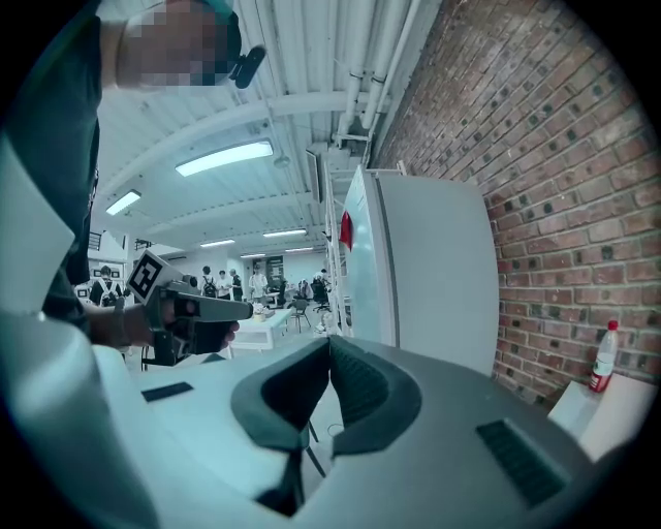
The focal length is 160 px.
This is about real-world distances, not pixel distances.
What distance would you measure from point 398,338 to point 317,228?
3475mm

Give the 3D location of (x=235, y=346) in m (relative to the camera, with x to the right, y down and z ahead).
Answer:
(-0.960, 0.871, 1.342)

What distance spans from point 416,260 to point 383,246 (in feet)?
0.38

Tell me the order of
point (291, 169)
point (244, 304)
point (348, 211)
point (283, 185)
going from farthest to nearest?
point (283, 185)
point (291, 169)
point (348, 211)
point (244, 304)

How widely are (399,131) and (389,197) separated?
121.3cm

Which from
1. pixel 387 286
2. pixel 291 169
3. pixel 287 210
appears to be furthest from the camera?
pixel 287 210

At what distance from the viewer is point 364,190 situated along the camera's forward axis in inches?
17.08

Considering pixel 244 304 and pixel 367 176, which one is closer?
pixel 244 304

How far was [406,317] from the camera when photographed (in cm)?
41.1

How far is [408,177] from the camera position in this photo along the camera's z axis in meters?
0.46

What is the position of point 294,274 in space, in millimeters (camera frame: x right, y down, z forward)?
(-914, 329, 4019)

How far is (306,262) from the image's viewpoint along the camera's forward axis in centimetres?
409.7

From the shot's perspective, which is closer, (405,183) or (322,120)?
(405,183)

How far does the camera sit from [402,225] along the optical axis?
1.429 ft

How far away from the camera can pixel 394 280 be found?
1.371 ft

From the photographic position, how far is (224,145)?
1.45 meters

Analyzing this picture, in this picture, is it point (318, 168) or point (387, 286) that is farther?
point (318, 168)

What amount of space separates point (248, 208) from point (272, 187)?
0.70 meters

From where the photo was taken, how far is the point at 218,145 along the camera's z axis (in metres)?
1.42

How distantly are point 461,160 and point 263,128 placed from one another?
193.2 cm

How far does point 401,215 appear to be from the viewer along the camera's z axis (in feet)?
1.44

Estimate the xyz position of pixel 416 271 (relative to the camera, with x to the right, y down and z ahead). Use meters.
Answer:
(0.257, 0.028, 0.425)

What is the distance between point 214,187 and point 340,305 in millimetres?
2900
